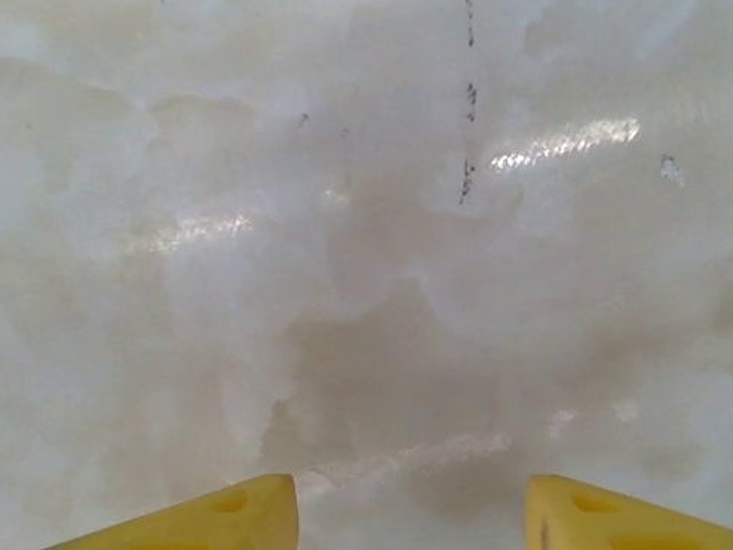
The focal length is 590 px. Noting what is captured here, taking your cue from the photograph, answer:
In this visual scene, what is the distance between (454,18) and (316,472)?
96mm

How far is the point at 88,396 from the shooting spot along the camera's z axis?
12.6 cm

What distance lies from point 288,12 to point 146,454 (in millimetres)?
95

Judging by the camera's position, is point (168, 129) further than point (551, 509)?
Yes

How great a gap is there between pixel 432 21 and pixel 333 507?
10.2 centimetres

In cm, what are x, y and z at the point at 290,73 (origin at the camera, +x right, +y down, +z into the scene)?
(-1.4, -3.8, 11.1)

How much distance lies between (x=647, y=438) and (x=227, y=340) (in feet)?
0.301

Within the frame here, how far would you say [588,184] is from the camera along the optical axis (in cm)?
11.2

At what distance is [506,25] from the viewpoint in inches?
4.23

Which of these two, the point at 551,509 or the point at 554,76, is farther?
the point at 554,76

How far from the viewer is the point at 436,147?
0.112m

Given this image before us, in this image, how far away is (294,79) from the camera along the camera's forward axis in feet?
0.366

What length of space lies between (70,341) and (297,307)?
0.048 m

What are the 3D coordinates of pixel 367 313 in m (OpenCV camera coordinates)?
(0.000, 0.008, 0.119)

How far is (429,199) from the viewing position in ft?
0.375

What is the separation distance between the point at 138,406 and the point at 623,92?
0.384ft

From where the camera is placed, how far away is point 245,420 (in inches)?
4.93

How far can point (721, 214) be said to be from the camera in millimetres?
112

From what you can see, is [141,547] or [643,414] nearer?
[141,547]

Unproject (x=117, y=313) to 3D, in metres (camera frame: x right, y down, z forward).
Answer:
(-0.050, 0.008, 0.122)

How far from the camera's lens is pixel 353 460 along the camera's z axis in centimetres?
12.6
